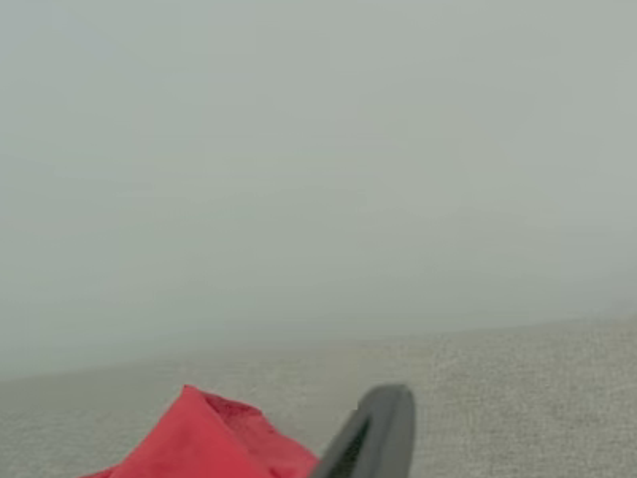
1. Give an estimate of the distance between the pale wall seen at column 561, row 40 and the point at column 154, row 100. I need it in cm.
29.1
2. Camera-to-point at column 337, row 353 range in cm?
47.1
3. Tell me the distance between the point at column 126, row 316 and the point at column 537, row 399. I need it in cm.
43.6
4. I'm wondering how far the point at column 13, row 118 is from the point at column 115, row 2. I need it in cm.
12.5
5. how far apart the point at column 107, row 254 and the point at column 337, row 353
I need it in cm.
28.4
